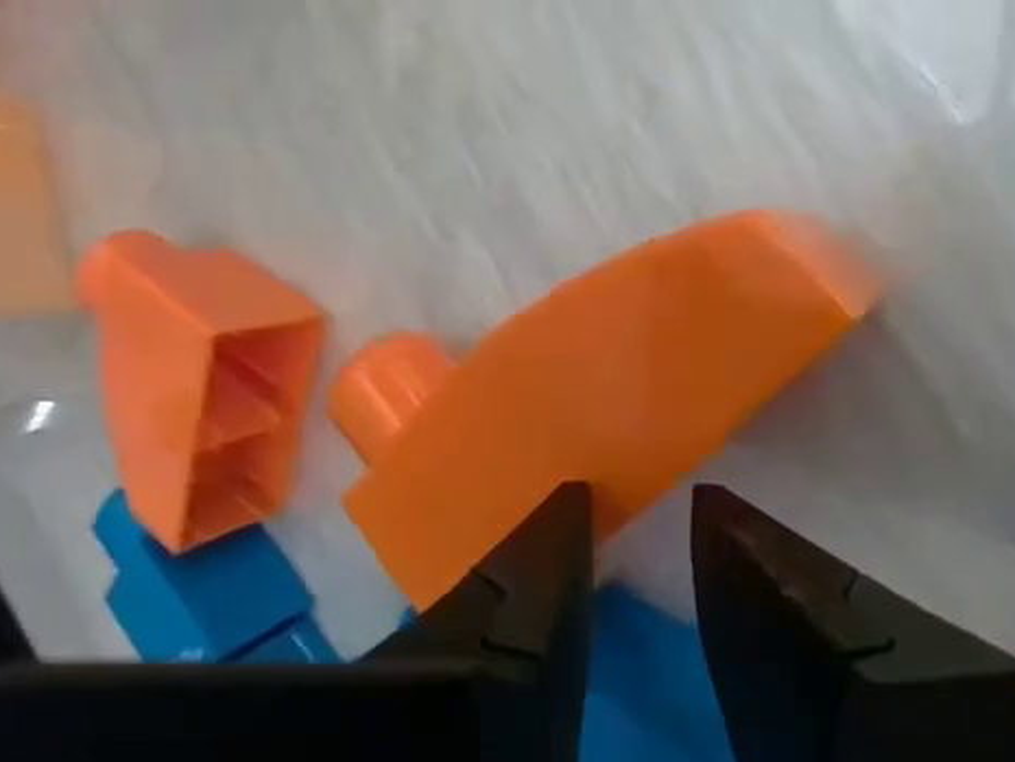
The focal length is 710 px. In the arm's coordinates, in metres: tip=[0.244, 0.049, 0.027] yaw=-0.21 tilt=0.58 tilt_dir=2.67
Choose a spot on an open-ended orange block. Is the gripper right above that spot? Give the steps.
Open-ended orange block: at (204, 415)
Spot straight below the gripper: (653, 513)
Offset right in the picture ≈ -0.116 m
Offset up in the picture ≈ 0.000 m
Picture right, in the arm's axes = (cos(yaw), sin(yaw)) = (cos(-0.21), sin(-0.21)) = (0.978, -0.208)
Picture up, in the arm's axes = (-sin(yaw), cos(yaw)) = (0.208, 0.978)
Move = offset right * picture right + offset up * picture up = -0.116 * (0.978, -0.208) + 0.000 * (0.208, 0.978) = (-0.113, 0.024) m
New position = tip + move = (0.244, 0.049) + (-0.113, 0.024) = (0.131, 0.073) m
Length of the move = sqrt((-0.113)^2 + 0.024^2) = 0.116 m
Lined up (within 0.02 m)? 0.116 >= 0.02, so no
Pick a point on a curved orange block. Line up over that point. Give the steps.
Curved orange block: at (607, 415)
Spot straight below the gripper: (653, 513)
Offset right in the picture ≈ -0.003 m
Offset up in the picture ≈ 0.017 m
Picture right, in the arm's axes = (cos(yaw), sin(yaw)) = (cos(-0.21), sin(-0.21)) = (0.978, -0.208)
Picture up, in the arm's axes = (-sin(yaw), cos(yaw)) = (0.208, 0.978)
Move = offset right * picture right + offset up * picture up = -0.003 * (0.978, -0.208) + 0.017 * (0.208, 0.978) = (0.001, 0.017) m
New position = tip + move = (0.244, 0.049) + (0.001, 0.017) = (0.245, 0.066) m
Length of the move = sqrt(0.001^2 + 0.017^2) = 0.017 m
Lined up already (within 0.02 m)? 0.017 < 0.02, so yes
